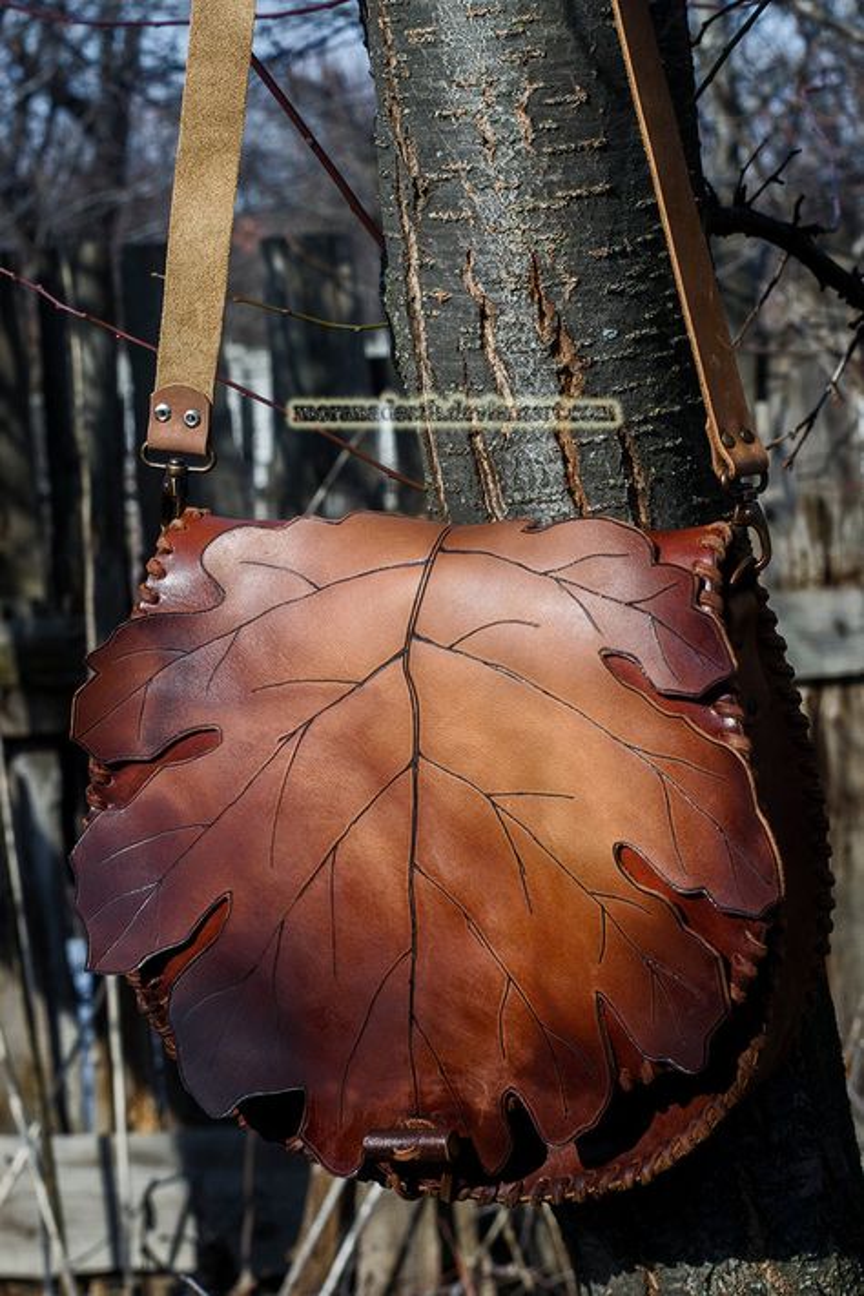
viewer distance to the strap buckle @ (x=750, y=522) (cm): 85.9
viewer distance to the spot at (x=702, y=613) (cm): 82.4
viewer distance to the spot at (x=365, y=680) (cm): 86.0
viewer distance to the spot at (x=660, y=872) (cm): 82.1
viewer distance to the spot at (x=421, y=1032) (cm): 84.9
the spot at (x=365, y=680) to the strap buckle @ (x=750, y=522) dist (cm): 16.2
